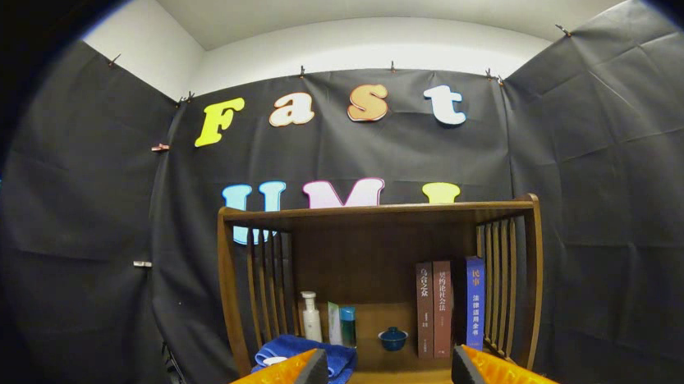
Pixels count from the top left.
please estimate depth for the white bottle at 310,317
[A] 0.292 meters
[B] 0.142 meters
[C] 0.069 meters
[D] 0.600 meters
D
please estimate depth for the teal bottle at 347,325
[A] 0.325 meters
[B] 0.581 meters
B
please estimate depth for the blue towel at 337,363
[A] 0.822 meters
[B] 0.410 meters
B
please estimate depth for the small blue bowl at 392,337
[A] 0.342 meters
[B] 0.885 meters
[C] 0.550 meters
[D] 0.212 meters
C
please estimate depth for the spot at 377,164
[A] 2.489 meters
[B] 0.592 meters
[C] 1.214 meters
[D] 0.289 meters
C
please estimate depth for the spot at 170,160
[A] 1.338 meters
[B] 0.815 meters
A
